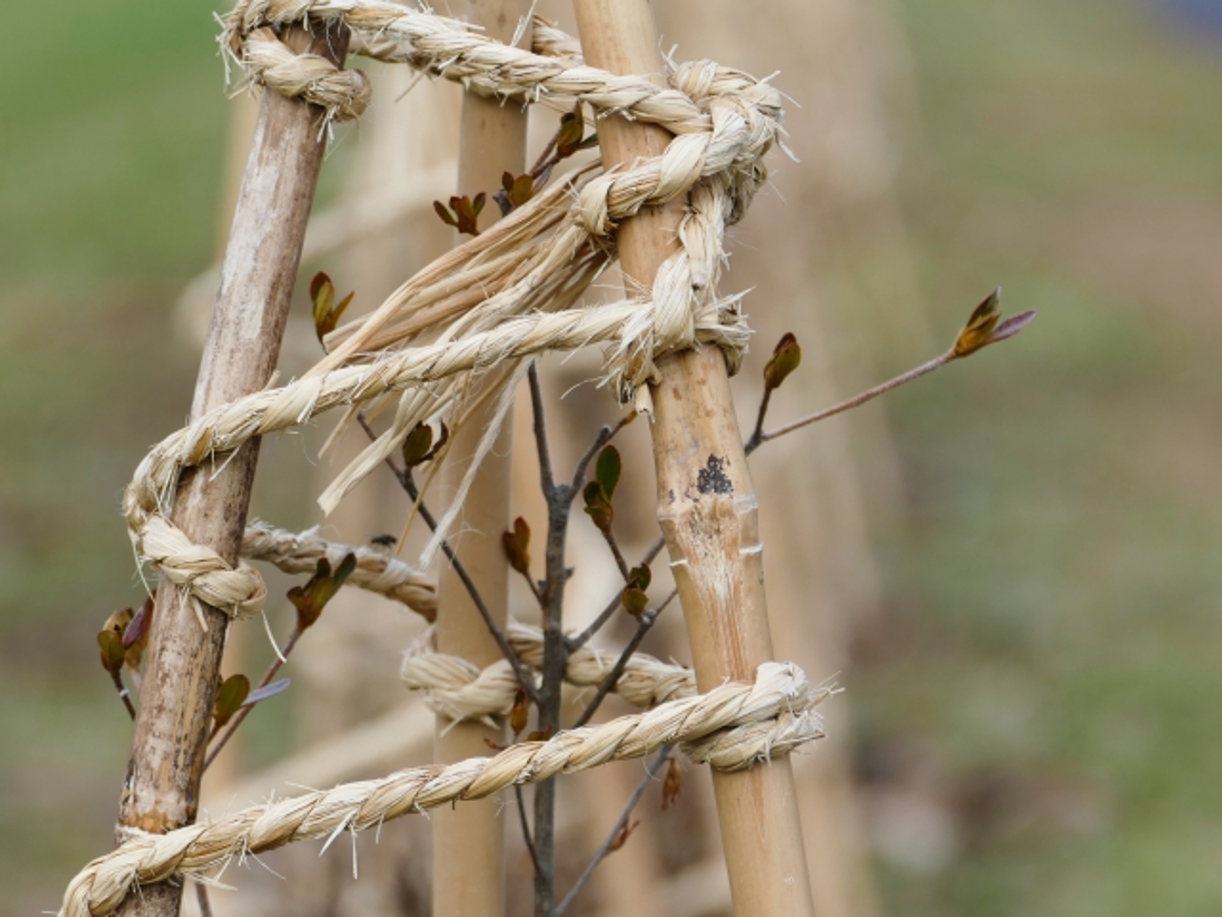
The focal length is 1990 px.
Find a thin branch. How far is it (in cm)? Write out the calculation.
Position in the image: (461, 572)
Opposite edges: (361, 415), (537, 702)
Size in the image = sqrt((537 - 361)**2 + (702 - 415)**2) = 337 px
True size ~ 9.1 cm
Distance = focal length * true size / size in the image = 1990 * 9.1 / 337 = 53.7 cm
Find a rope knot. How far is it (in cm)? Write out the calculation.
Position in the image: (304, 75)
Opposite edges: (241, 46), (367, 106)
Size in the image = sqrt((367 - 241)**2 + (106 - 46)**2) = 140 px
True size ~ 3.6 cm
Distance = focal length * true size / size in the image = 1990 * 3.6 / 140 = 51.2 cm
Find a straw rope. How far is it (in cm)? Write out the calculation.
Position in the image: (499, 679)
Opposite edges: (403, 675), (694, 675)
Size in the image = 694 - 403 = 291 px
True size ~ 8.5 cm
Distance = focal length * true size / size in the image = 1990 * 8.5 / 291 = 58.1 cm
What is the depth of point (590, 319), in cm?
48.4
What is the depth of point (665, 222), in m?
0.50
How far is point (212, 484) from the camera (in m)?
0.50
